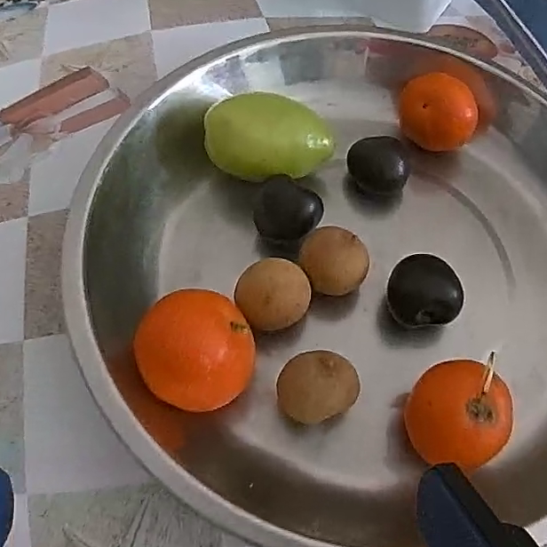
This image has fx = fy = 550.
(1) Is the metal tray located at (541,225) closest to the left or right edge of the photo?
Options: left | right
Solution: right
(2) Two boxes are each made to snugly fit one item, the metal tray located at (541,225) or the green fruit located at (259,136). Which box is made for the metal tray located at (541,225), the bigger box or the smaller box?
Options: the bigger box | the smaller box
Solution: the bigger box
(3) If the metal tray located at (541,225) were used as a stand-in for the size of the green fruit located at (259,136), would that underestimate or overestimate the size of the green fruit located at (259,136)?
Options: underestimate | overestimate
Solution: overestimate
